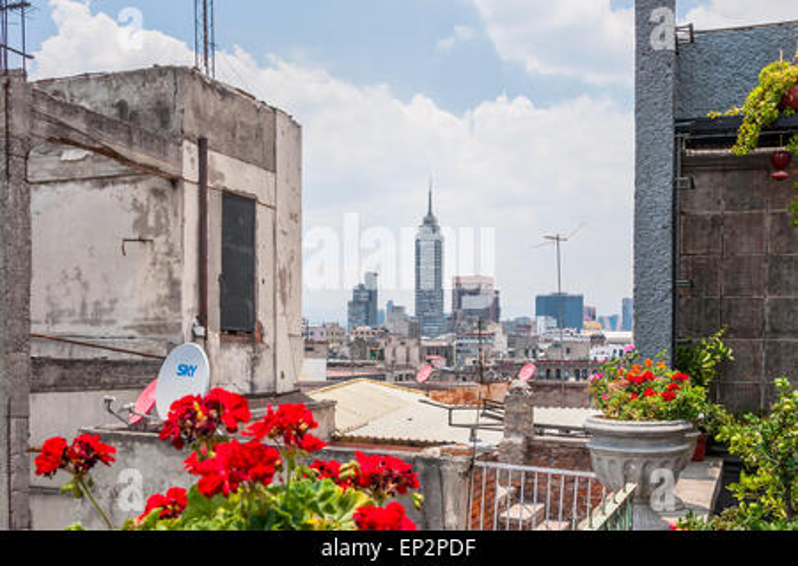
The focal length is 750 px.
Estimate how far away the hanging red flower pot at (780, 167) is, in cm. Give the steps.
Opposite edges: (780, 150), (780, 181)
Physical size ~ 36.4 cm
Size in the image = 181 - 150 = 31 px
Depth = focal length * physical size / size in the image = 750 * 36.4 / 31 = 880.6 cm
